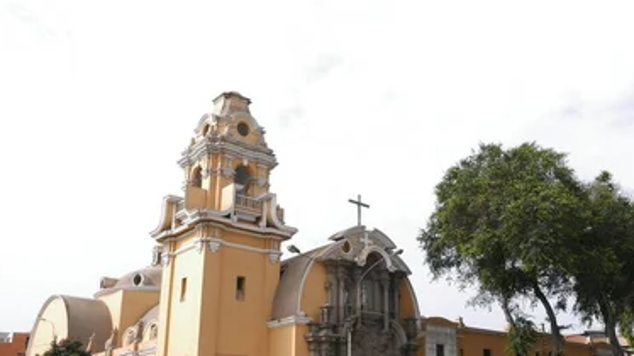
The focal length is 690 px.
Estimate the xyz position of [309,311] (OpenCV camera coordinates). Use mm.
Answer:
(-359, 6620, 34365)

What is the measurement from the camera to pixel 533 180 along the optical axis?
112 feet

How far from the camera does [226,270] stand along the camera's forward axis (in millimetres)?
34382

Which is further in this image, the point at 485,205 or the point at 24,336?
the point at 24,336

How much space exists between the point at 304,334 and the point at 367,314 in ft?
12.8

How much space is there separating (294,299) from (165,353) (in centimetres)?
682

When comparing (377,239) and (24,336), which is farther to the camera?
(24,336)

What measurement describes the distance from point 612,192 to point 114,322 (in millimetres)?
31809

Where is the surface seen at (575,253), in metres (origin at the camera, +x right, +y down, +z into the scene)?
(12.74, 3.71, 32.91)

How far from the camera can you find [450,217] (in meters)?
36.3

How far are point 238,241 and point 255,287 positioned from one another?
2464 mm

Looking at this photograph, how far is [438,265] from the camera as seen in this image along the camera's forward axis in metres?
39.6

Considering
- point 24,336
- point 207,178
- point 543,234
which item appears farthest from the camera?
point 24,336

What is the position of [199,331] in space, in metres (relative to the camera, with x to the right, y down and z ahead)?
(-5.37, 7.06, 32.25)

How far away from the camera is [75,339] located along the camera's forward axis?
4276cm

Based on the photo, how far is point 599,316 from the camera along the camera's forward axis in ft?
123

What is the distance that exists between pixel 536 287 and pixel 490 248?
12.4 ft

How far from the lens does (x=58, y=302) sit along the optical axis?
4807 cm

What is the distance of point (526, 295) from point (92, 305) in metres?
28.7

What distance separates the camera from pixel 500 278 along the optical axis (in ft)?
115

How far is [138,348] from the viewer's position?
125 feet

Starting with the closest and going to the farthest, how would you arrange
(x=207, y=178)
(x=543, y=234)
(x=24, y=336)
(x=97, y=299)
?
(x=543, y=234), (x=207, y=178), (x=97, y=299), (x=24, y=336)
